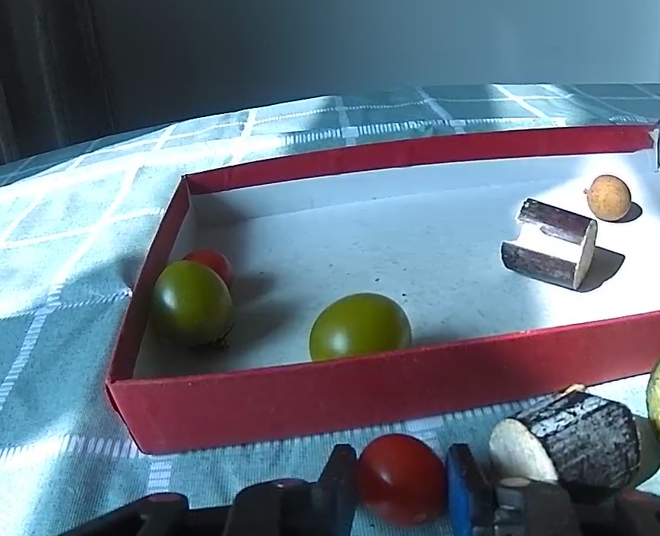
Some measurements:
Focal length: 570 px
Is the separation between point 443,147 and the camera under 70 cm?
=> yep
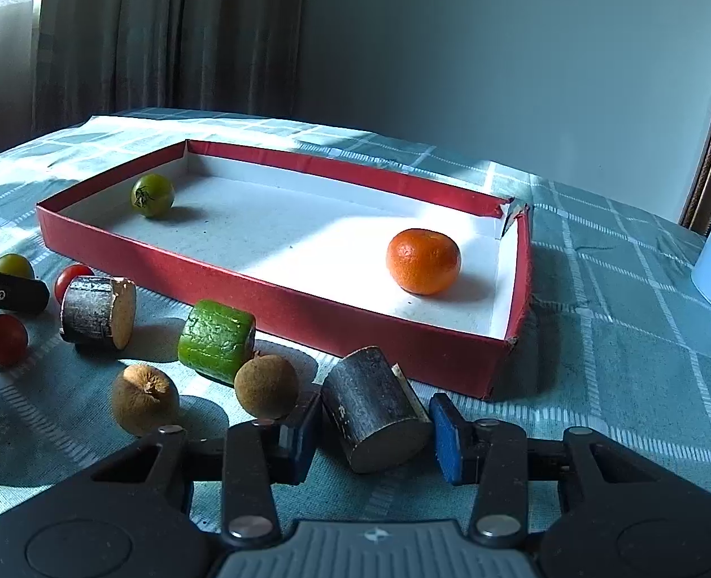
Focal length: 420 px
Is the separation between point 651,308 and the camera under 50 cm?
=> yep
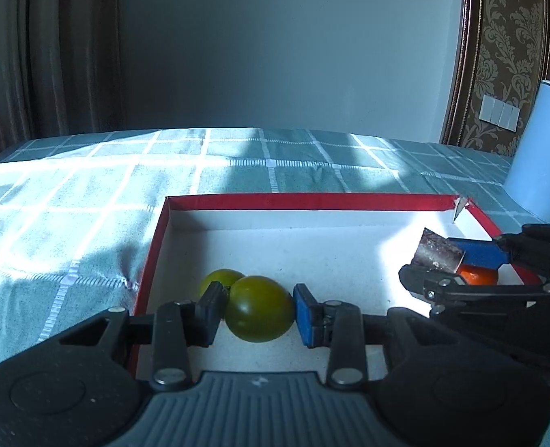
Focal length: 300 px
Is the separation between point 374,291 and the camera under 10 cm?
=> nope
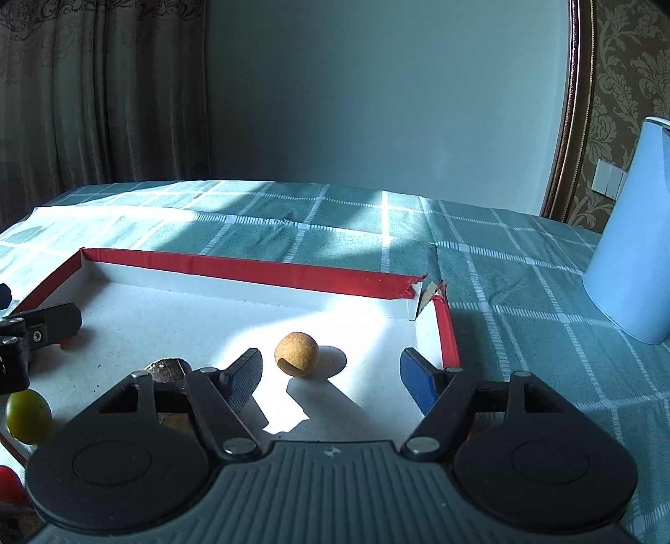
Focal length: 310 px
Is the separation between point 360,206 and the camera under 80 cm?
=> yep
